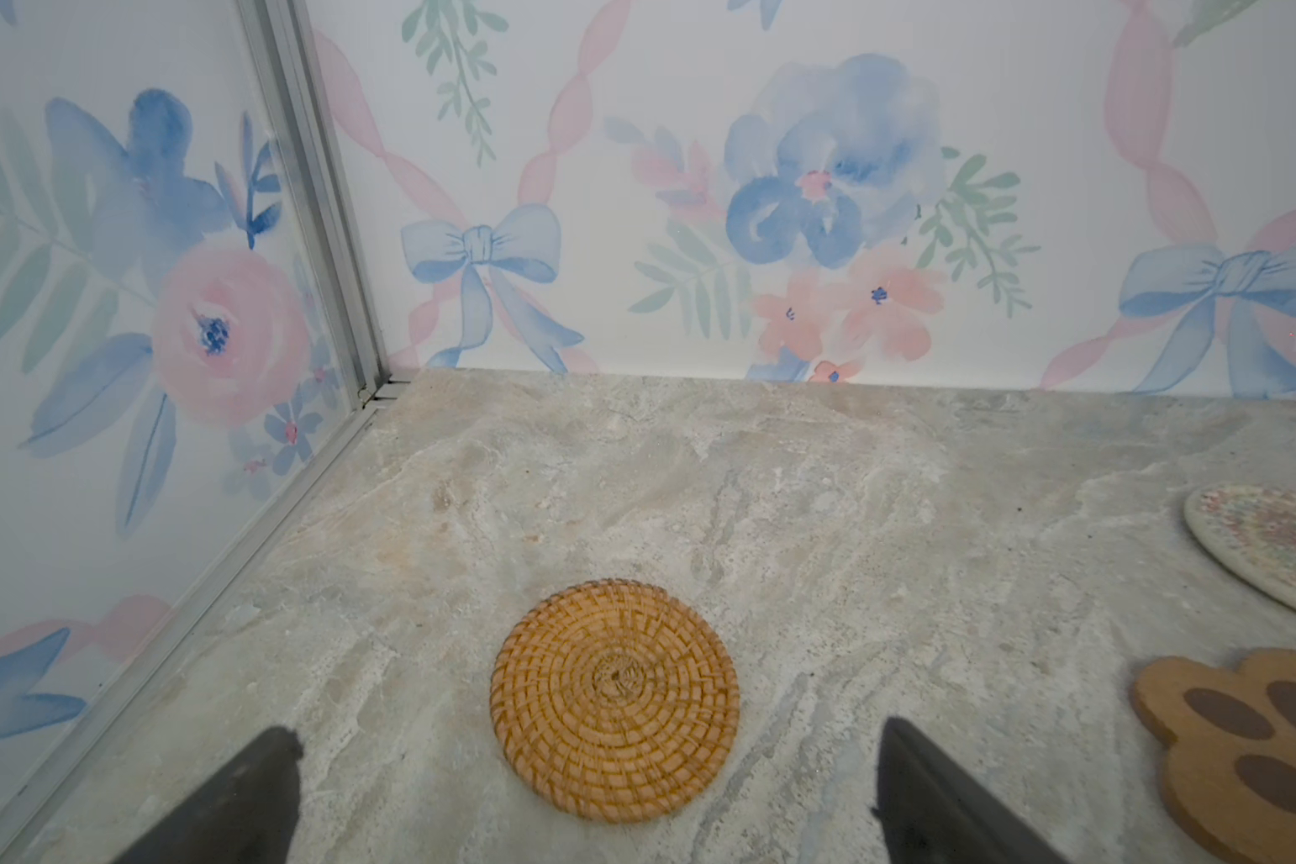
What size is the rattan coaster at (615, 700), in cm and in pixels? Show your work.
Real size ≈ 10.2 cm
Edge pixels: (527, 614), (702, 789)
Apparent size = √((702 − 527)² + (789 − 614)²) = 247 px
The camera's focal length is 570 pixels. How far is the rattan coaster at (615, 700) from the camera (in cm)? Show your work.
Distance from the camera = focal length × real size ÷ apparent size = 570 × 10.2 ÷ 247 = 23.5 cm
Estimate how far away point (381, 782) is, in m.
0.220
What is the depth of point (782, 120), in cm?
39.8
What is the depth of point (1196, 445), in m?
0.355
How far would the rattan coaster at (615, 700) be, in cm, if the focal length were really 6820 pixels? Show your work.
Distance from the camera = focal length × real size ÷ apparent size = 6820 × 10.2 ÷ 247 = 281.6 cm
